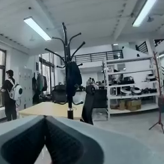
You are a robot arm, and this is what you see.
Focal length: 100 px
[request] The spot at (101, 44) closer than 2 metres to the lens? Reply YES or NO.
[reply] NO
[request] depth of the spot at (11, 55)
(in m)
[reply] 2.883 metres
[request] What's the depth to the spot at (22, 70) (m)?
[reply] 3.073 metres
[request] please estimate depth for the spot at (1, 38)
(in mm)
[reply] 2247 millimetres
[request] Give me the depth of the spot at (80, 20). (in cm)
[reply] 248.5 centimetres
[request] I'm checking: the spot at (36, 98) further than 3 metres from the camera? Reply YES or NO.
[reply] YES
